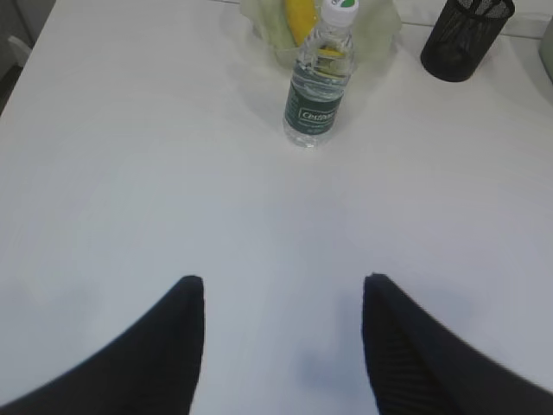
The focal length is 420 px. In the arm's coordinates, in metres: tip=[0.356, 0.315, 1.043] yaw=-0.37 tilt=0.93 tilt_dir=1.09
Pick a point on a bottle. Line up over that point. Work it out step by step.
Bottle: pixel (323, 68)
Where the gripper would land: (230, 408)
Error right in the picture ≈ 0.065 m
Error up in the picture ≈ 0.286 m
Picture right, in the arm's axes = (cos(yaw), sin(yaw)) = (cos(-0.37), sin(-0.37)) = (0.932, -0.362)
Picture up, in the arm's axes = (-sin(yaw), cos(yaw)) = (0.362, 0.932)
Move = error right * picture right + error up * picture up = 0.065 * (0.932, -0.362) + 0.286 * (0.362, 0.932) = (0.164, 0.243) m
New position = tip + move = (0.356, 0.315) + (0.164, 0.243) = (0.520, 0.558) m
Length of the move = sqrt(0.164^2 + 0.243^2) = 0.293 m
Lined up before moving (within 0.02 m)? 0.293 >= 0.02, so no
